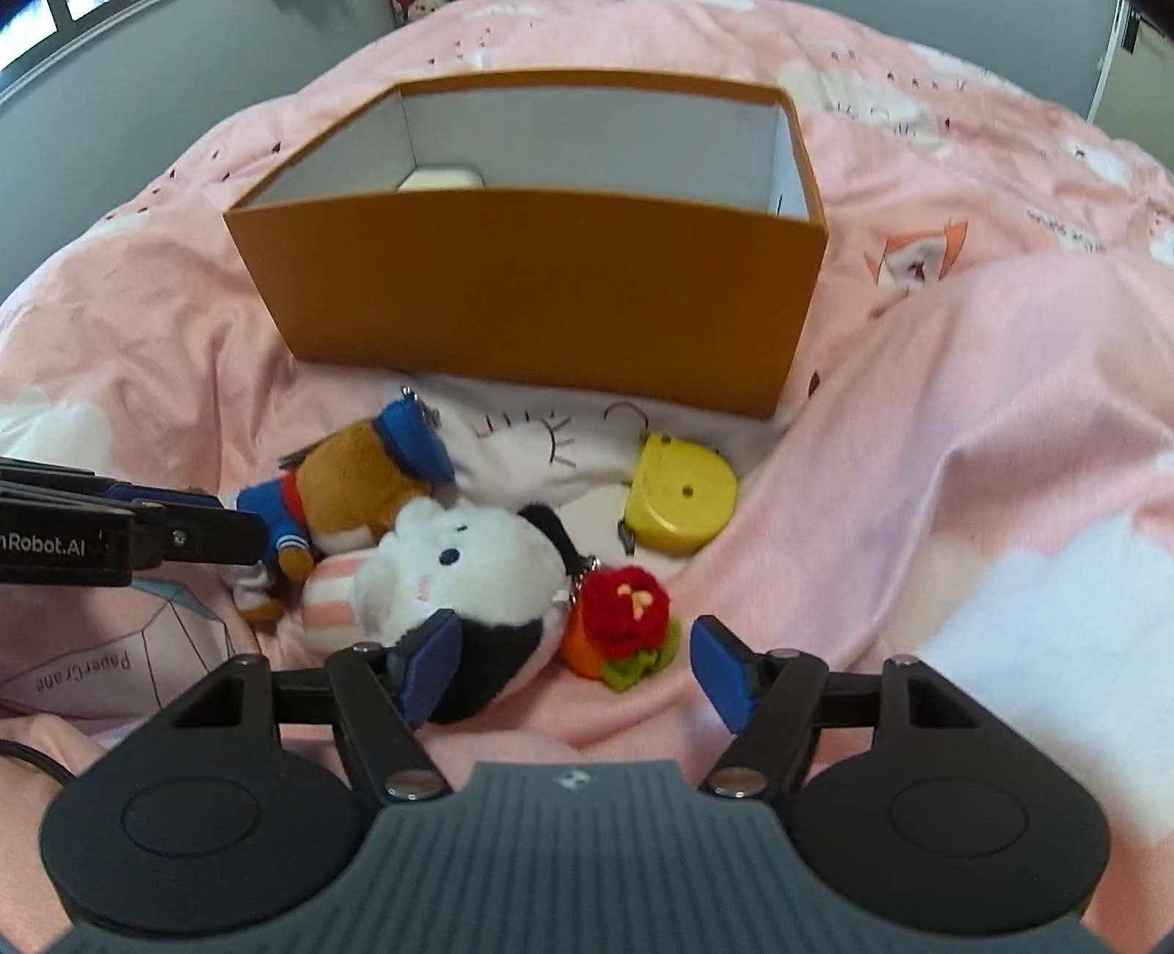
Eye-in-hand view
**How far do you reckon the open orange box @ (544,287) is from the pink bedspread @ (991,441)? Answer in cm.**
19.2 centimeters

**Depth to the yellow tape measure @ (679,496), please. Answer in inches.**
10.0 inches

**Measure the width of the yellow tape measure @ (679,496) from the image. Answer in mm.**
49 millimeters

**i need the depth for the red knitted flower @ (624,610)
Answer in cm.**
20.0 centimeters

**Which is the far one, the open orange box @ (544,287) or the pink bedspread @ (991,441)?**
the open orange box

